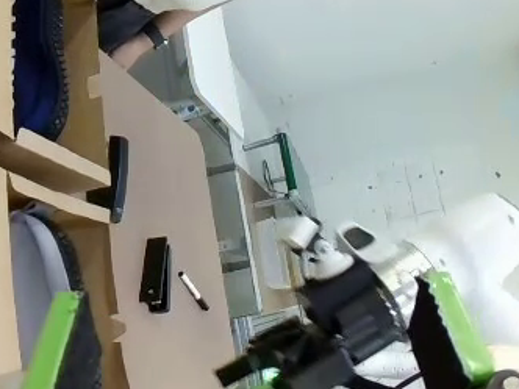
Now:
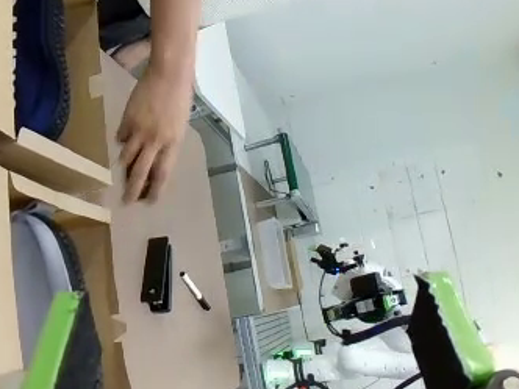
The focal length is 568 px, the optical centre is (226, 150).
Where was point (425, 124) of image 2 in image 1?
[424, 124]
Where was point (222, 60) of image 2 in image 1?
[221, 59]
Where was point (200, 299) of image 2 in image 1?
[199, 299]
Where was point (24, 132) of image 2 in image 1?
[23, 131]
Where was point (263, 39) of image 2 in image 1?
[262, 39]
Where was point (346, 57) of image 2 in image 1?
[345, 57]
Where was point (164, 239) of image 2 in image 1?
[163, 239]
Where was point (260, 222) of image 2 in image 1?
[258, 222]
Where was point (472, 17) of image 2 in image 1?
[471, 18]
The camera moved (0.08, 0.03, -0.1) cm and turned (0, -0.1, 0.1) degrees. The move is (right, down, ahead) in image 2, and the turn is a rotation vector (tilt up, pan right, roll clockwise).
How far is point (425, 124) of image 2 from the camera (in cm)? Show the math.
Match in image 1: (424, 124)
Lens distortion: too large to triangulate
Estimated depth ~ 379.4 cm
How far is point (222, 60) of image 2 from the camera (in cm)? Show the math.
Match in image 1: (221, 59)
Lens distortion: small
Without the rotation = (221, 59) rotated by (0, 0.1, -0.1) degrees = (222, 59)
Parallax in y = 59 - 60 = -1 px, too small to triangulate
Estimated depth ~ 187.3 cm
